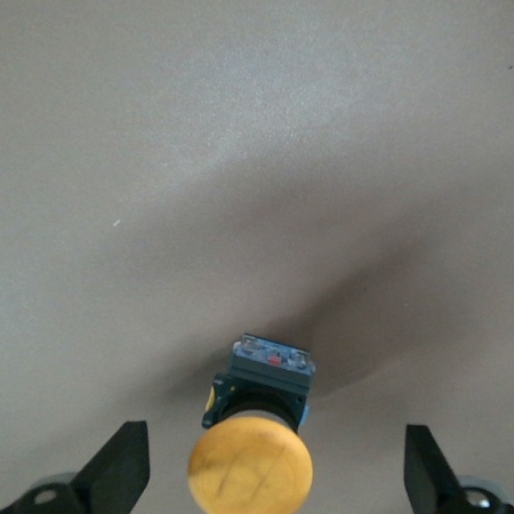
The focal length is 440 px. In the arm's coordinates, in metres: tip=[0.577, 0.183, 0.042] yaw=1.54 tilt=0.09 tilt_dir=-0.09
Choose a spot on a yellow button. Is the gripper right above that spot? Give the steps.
Yellow button: at (250, 468)
Going straight down, the gripper lands at: (281, 436)
Error right in the image: about -0.007 m
Error up in the image: about 0.008 m (as if seen from straight overhead; perspective puts the point's pixel below the landing spot)
Image right, in the arm's axes = (cos(yaw), sin(yaw)) = (cos(1.54), sin(1.54)) = (0.031, 1.000)
Image up, in the arm's axes = (-sin(yaw), cos(yaw)) = (-1.000, 0.031)
Move = error right * image right + error up * image up = -0.007 * (0.031, 1.000) + 0.008 * (-1.000, 0.031) = (-0.008, -0.007) m
New position = tip + move = (0.577, 0.183) + (-0.008, -0.007) = (0.569, 0.176) m
Length of the move = sqrt((-0.008)^2 + (-0.007)^2) = 0.011 m
Lined up (within 0.02 m)? 0.011 < 0.02, so yes
